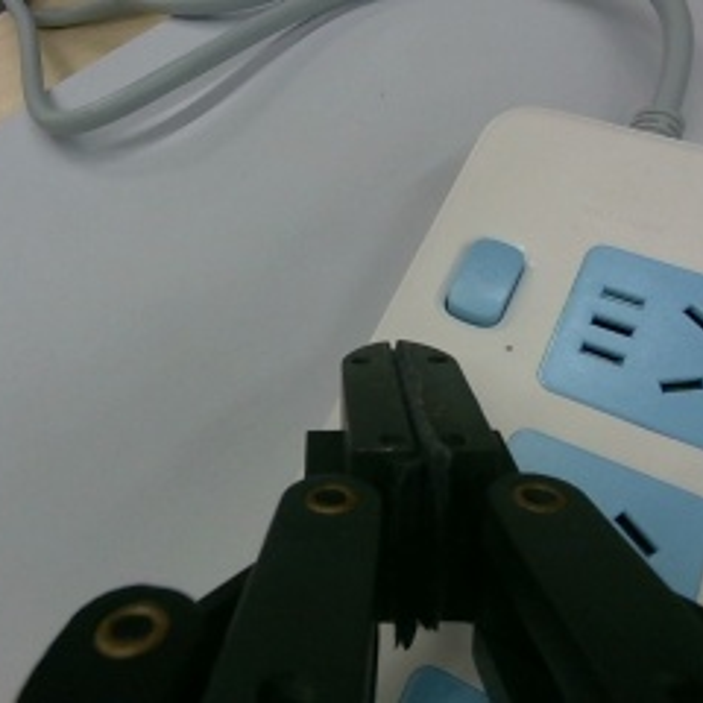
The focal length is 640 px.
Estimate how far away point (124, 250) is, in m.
0.18
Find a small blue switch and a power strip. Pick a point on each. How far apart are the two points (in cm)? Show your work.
Small blue switch: pixel (487, 270), depth ≈ 12.7 cm
Power strip: pixel (604, 285), depth ≈ 12.4 cm
Offset across the image ≈ 2.2 cm
Depth offset = 12.7 − 12.4 = 0.3 cm
Distance = √(offset across the image² + depth offset²) = √(2.2² + 0.3²) = 2.2 cm
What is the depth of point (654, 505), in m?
0.10
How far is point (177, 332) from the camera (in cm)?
16.8
